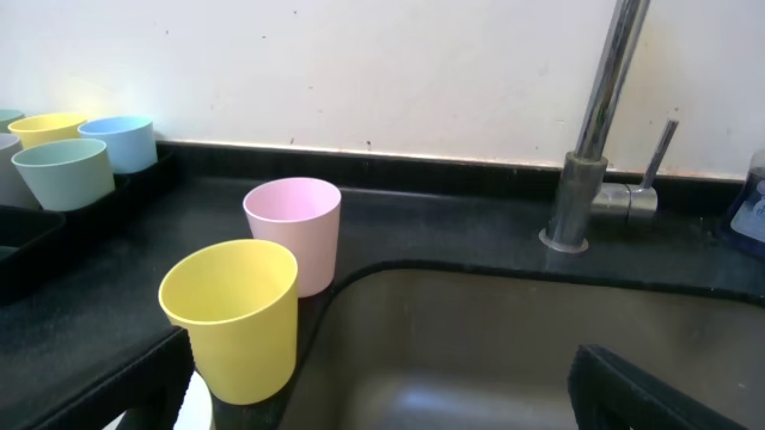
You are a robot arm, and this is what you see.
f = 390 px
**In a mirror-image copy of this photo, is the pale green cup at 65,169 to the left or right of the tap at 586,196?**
right

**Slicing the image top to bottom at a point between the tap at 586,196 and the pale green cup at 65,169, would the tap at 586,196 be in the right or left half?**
right

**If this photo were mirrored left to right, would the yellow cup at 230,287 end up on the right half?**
yes

